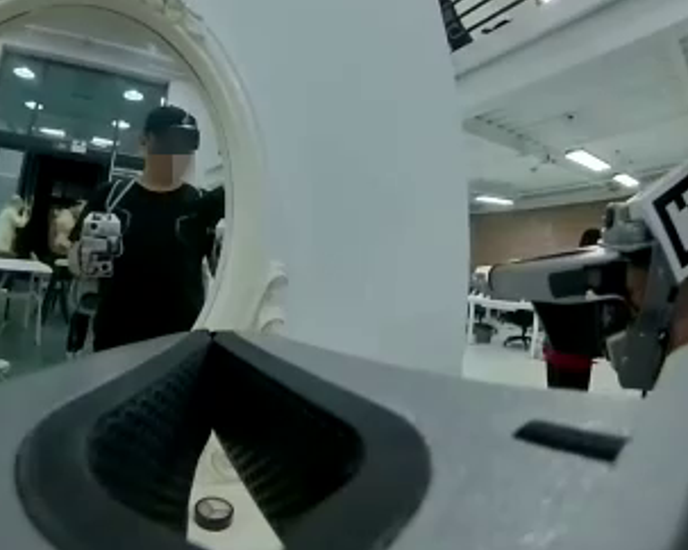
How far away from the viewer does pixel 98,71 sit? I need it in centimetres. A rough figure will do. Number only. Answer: 31
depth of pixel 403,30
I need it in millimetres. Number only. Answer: 712
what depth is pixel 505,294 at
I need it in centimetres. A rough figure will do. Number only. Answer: 507
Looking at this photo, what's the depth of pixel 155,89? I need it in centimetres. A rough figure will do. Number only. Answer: 37
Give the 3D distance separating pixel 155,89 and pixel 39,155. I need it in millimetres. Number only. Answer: 186
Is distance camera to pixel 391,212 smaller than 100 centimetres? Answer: yes
